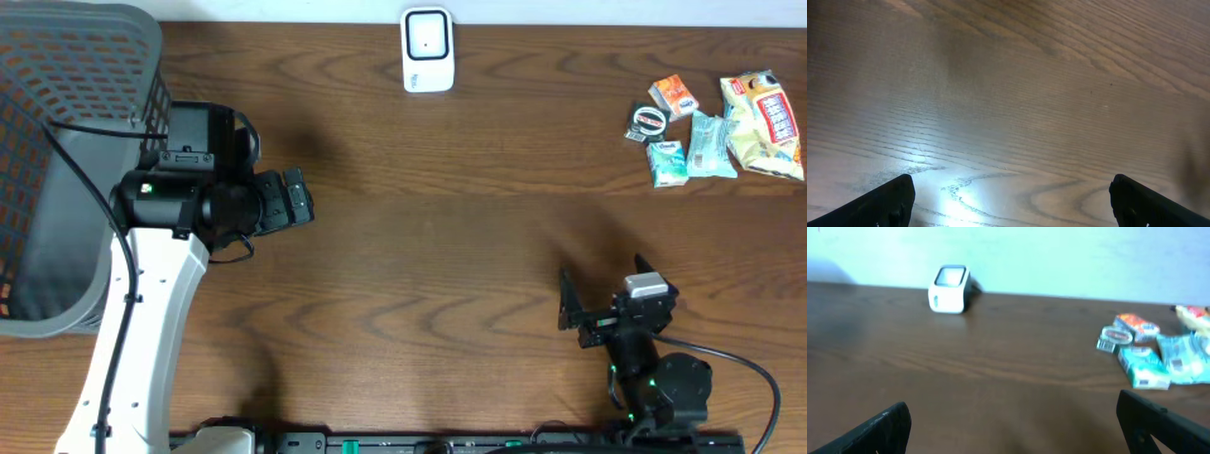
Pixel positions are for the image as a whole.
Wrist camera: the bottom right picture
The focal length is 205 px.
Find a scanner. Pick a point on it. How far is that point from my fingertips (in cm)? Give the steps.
Where the fingertips would meet: at (1006, 414), depth ≈ 9.5 cm
Scanner: at (950, 288), depth ≈ 48.0 cm
Ahead = object depth - fingertip depth = 48.0 - 9.5 = 38.5 cm
Right of the fingertips ≈ -13.3 cm
Down from the fingertips ≈ -15.5 cm
Distance = √(ahead² + right² + down²) = √(38.5² + (-13.3)² + (-15.5)²) = 43.6 cm
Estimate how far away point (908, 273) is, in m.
0.64
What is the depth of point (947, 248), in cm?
57.6
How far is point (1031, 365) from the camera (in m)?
0.36
